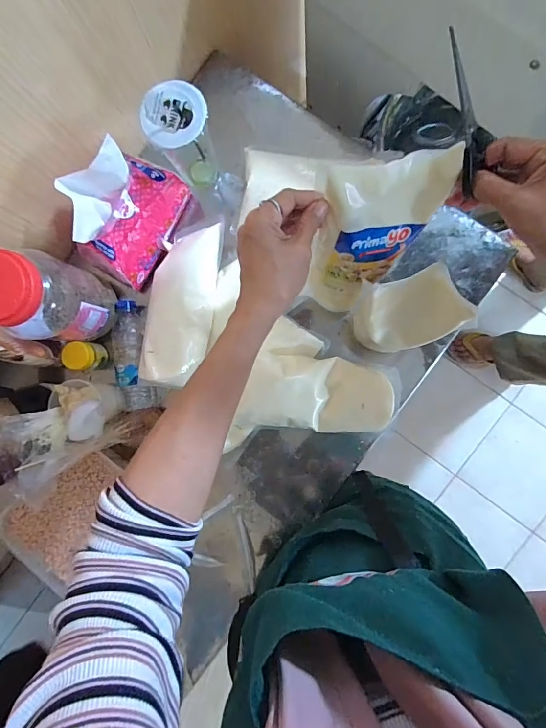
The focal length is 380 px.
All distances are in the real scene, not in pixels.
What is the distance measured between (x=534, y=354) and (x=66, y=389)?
1075 mm

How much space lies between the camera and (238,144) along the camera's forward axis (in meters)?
0.72

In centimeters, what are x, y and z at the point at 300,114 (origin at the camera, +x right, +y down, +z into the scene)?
(4.6, -41.7, 63.8)

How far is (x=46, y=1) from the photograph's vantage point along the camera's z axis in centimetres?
39.6

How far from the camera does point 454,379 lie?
123.2cm

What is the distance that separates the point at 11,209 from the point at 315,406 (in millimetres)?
500

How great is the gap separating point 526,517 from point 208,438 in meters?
1.38

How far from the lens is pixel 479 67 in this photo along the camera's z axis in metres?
0.48

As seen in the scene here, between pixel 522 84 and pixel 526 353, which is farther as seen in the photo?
pixel 526 353

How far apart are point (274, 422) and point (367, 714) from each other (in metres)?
0.39

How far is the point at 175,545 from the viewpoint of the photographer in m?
0.28

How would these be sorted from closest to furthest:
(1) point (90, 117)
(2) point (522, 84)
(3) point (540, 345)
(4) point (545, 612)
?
(4) point (545, 612) → (2) point (522, 84) → (1) point (90, 117) → (3) point (540, 345)

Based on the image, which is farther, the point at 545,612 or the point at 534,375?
the point at 534,375

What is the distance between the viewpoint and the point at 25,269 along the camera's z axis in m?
0.44

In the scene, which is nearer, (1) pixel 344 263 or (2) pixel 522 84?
(1) pixel 344 263

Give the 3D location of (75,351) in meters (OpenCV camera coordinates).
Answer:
(-0.309, -0.020, 0.596)

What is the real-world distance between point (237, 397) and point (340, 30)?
0.61 m

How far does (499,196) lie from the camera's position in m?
0.32

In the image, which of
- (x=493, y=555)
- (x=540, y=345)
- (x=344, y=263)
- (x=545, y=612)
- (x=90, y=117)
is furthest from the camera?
(x=493, y=555)

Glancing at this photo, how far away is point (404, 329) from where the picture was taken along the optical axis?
45.0 cm

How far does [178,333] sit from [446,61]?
51.9 centimetres

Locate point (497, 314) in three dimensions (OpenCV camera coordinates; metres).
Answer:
(0.775, -0.170, 1.319)

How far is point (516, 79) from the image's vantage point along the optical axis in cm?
46.2
